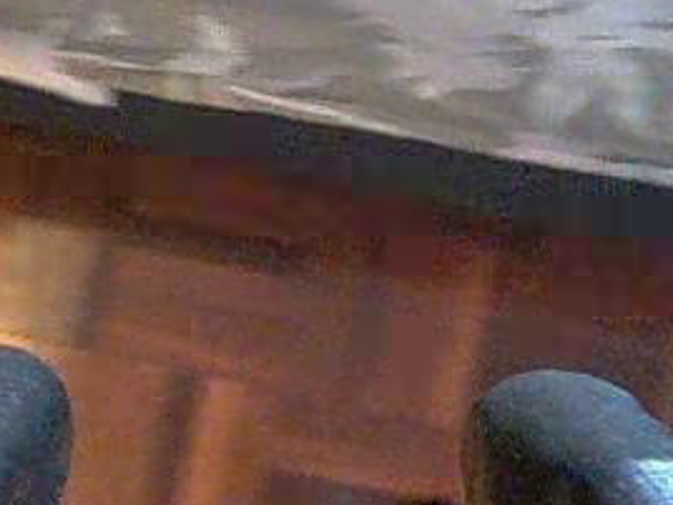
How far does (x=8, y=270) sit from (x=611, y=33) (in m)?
0.428

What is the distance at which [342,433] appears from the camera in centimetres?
69.0

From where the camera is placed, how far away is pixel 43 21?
458 millimetres

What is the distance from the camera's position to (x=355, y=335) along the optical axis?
702mm

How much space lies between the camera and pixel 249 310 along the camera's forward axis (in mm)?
695

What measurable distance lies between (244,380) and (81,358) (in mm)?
113

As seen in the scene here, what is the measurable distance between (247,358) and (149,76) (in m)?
0.244

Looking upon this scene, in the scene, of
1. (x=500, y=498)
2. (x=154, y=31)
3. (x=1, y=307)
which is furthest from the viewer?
(x=1, y=307)

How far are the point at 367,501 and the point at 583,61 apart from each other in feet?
1.165

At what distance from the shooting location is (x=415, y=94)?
48.4 cm

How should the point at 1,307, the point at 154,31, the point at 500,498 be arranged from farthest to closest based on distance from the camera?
1. the point at 1,307
2. the point at 154,31
3. the point at 500,498

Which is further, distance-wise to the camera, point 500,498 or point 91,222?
point 91,222

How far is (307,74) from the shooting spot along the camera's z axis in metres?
0.479

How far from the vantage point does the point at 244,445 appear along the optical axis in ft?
2.229

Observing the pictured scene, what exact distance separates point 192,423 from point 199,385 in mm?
26

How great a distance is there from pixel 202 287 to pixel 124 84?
0.667ft

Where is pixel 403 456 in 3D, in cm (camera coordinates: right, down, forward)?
(4.4, 13.9, 69.3)

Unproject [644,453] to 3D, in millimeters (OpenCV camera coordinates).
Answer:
(23, 16, 81)

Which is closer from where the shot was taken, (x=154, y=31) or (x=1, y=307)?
(x=154, y=31)

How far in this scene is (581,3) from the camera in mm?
401

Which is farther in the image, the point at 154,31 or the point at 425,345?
the point at 425,345

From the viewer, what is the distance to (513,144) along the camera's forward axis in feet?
1.714

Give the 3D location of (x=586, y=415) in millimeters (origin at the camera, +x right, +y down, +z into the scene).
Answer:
(21, 14, 89)
